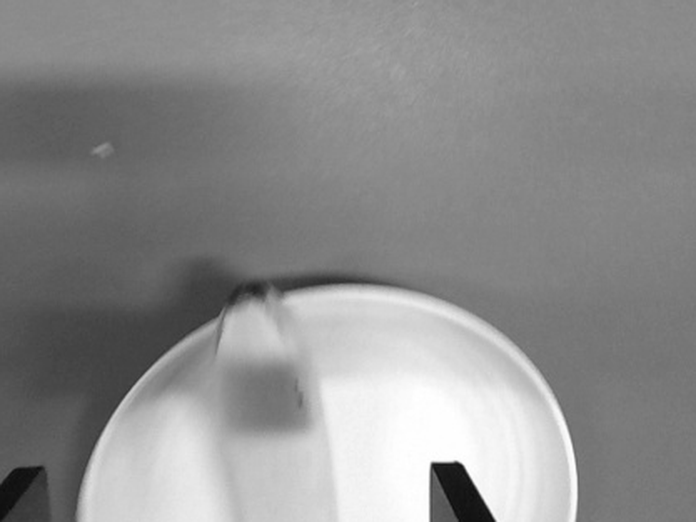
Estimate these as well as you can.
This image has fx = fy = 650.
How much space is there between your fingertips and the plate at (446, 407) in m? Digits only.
0.12
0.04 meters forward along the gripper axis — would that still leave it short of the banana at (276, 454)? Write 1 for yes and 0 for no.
1
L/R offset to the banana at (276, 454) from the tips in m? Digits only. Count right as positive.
0.01
